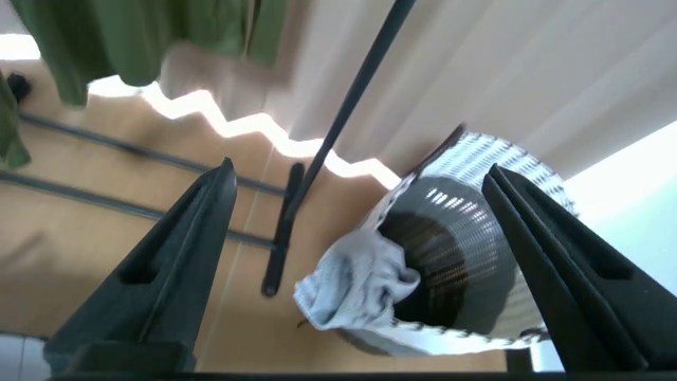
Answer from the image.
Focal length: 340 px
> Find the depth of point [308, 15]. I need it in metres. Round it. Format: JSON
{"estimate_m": 0.68}
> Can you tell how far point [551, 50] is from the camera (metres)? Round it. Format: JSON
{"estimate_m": 0.71}
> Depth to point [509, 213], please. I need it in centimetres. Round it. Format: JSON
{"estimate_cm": 13}
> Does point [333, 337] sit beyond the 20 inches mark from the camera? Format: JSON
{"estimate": true}
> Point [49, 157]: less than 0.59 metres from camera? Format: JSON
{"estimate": false}
